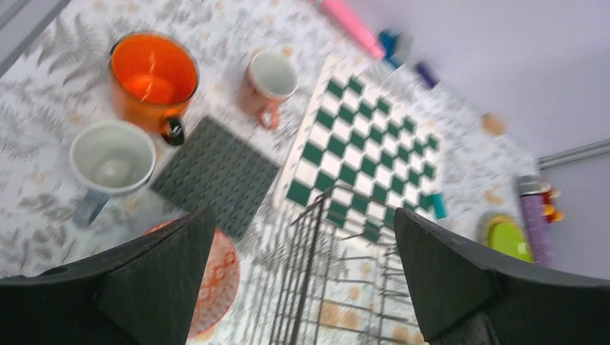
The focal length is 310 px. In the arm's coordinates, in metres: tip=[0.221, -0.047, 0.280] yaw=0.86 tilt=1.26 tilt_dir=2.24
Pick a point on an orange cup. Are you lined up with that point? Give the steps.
Orange cup: at (153, 67)
Where the gripper would land if lowered vertically: (191, 255)
Error right in the picture ≈ -0.077 m
Error up in the picture ≈ 0.220 m
Picture right, in the arm's axes = (cos(yaw), sin(yaw)) = (cos(0.86), sin(0.86)) = (0.652, 0.758)
Picture up, in the arm's axes = (-sin(yaw), cos(yaw)) = (-0.758, 0.652)
Move = error right × picture right + error up × picture up = -0.077 × (0.652, 0.758) + 0.220 × (-0.758, 0.652) = (-0.217, 0.085) m
Goal = tip + move = (0.221, -0.047) + (-0.217, 0.085) = (0.004, 0.038) m
Distance to move = √((-0.217)² + 0.085²) = 0.233 m
Lined up (within 0.02 m)? 0.233 ≥ 0.02, so no
